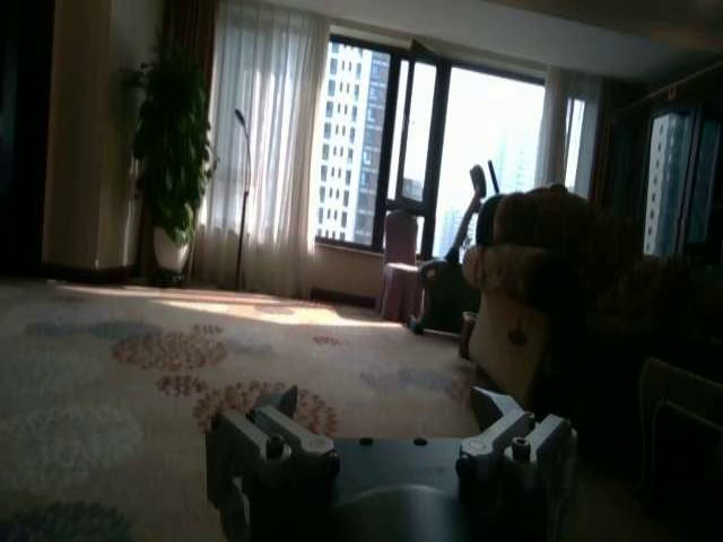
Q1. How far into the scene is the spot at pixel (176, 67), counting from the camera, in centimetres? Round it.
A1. approx. 324 centimetres

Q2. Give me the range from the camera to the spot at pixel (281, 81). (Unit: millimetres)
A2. approx. 3985 millimetres

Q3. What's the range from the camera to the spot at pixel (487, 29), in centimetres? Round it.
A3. approx. 352 centimetres

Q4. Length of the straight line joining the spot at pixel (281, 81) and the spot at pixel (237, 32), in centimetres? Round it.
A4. approx. 60 centimetres

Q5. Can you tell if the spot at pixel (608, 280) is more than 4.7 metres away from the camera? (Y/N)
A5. N

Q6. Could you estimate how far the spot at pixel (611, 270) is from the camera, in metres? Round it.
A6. approx. 2.21 metres

